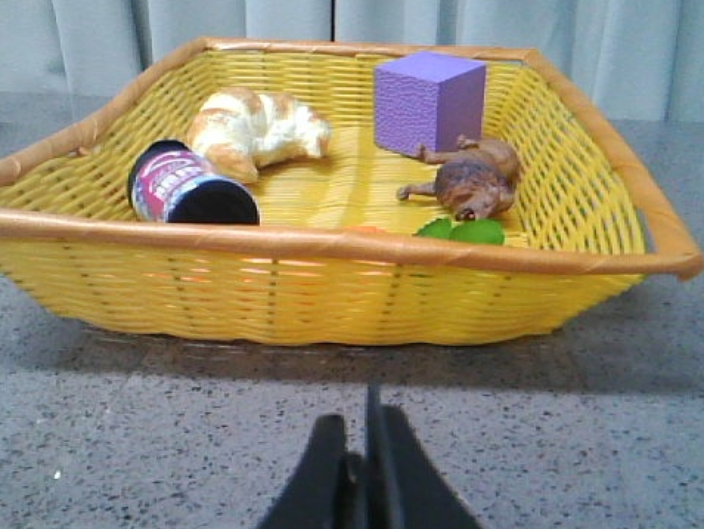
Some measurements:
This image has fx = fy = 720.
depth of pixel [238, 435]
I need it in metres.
Approximately 0.261 metres
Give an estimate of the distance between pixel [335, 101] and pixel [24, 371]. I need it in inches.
Approximately 14.6 inches
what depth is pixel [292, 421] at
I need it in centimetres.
Approximately 26.8 centimetres
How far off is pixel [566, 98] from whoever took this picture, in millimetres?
Approximately 463 millimetres
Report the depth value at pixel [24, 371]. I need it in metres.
Approximately 0.296 metres
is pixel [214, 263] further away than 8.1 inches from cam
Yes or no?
Yes
